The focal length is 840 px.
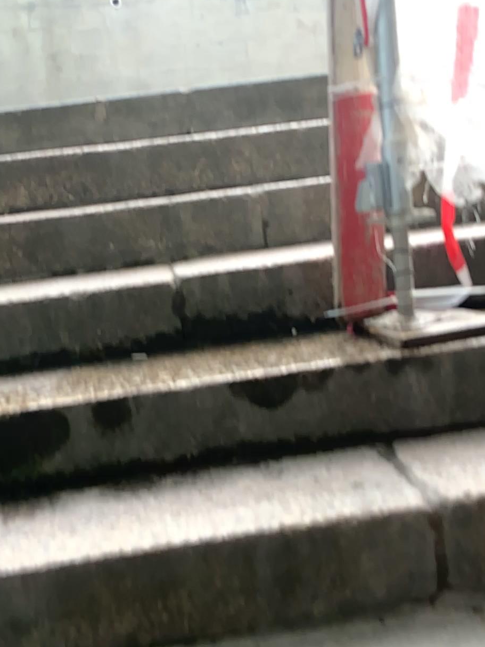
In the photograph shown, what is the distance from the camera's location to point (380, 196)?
1.84 metres

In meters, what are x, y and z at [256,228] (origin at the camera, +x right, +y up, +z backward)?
(0.04, 0.25, -2.21)

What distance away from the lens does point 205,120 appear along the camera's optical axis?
2.57 meters

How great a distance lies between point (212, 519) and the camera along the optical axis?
4.42 ft

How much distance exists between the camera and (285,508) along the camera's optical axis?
1.37 metres

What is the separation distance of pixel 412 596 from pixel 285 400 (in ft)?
1.46

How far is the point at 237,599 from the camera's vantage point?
1373 millimetres

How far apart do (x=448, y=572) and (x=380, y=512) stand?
162mm

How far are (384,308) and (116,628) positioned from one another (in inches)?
35.2

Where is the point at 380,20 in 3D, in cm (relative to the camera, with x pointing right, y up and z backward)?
(29, 63, -175)

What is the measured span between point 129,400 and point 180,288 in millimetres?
377

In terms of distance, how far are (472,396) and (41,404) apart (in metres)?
0.85

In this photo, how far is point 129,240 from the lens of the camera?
2133 millimetres

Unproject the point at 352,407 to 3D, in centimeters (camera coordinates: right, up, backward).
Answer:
(22, -17, -168)

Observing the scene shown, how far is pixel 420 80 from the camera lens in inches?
66.6

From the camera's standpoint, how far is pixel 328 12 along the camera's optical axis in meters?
1.81

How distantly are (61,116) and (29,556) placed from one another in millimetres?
1647

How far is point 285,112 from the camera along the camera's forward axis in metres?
2.62
